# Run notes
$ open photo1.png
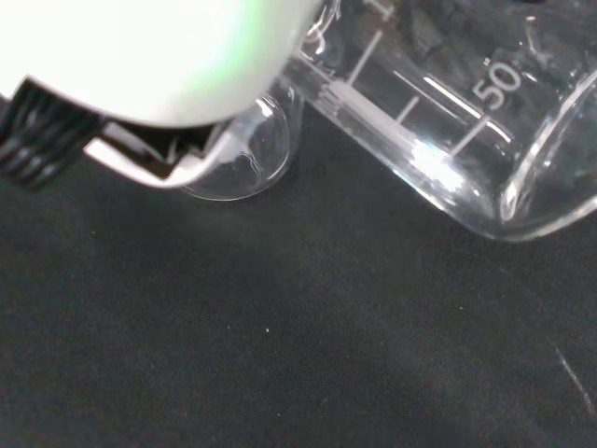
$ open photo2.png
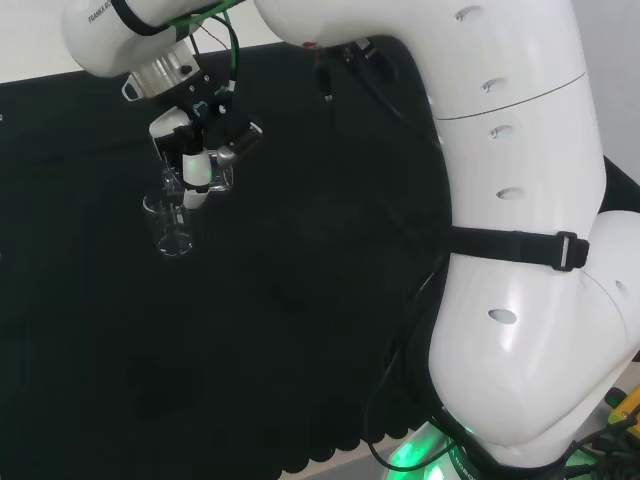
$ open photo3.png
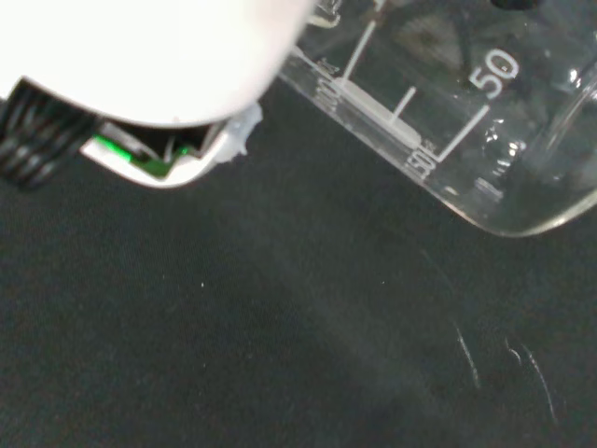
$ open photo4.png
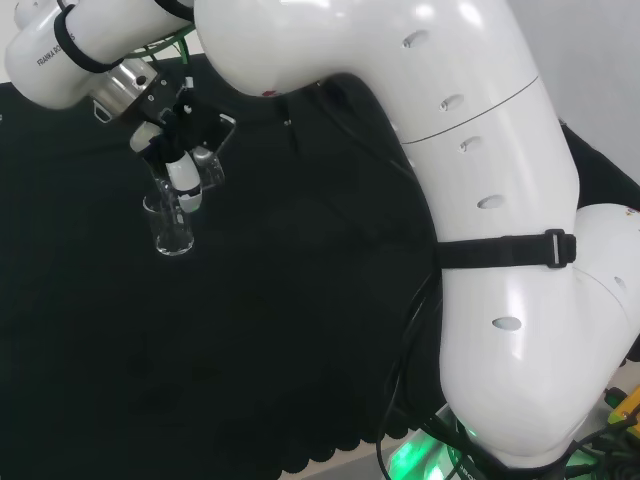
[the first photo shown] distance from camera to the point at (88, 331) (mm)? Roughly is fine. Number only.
207

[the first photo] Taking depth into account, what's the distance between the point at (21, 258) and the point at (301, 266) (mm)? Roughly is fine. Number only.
105

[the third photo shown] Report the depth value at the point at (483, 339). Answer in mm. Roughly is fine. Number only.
241

